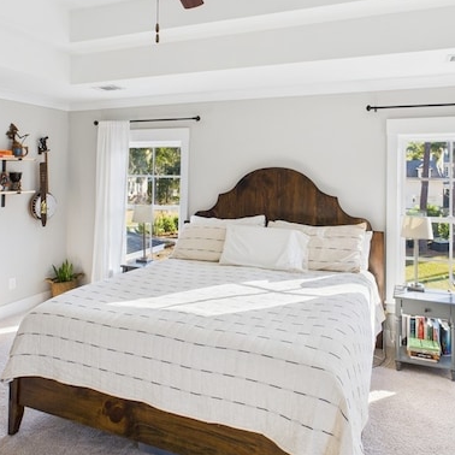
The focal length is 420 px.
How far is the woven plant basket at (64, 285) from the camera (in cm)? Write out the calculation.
Edge pixels: (46, 281), (82, 276)
True span ≈ 40.2 cm
Span in pixels = √((82 − 46)² + (281 − 276)²) = 36 px
Depth = focal length × true span / span in pixels = 420 × 40.2 / 36 = 469.0 cm
